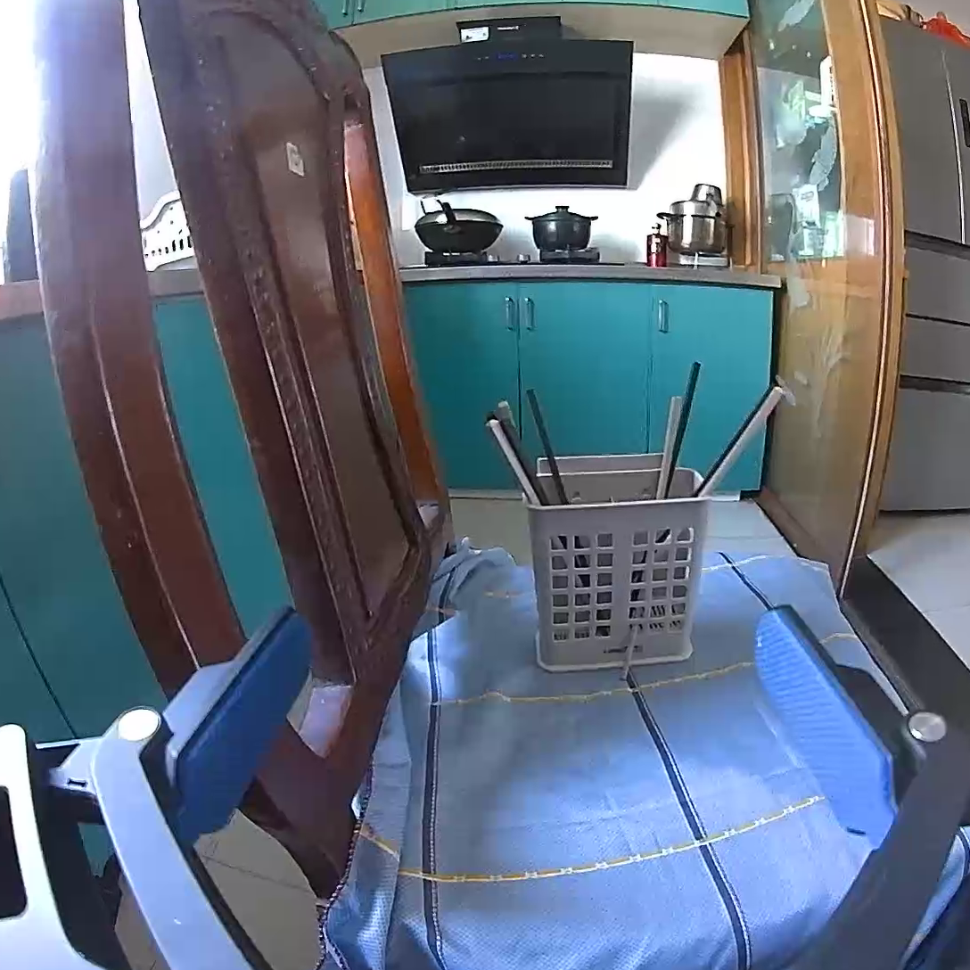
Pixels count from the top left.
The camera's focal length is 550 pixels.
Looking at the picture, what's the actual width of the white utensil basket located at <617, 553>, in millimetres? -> 128
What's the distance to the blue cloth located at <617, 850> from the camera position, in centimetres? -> 25.6
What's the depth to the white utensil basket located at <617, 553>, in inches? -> 15.6
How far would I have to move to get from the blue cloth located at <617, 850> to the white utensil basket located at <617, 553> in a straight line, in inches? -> 8.3
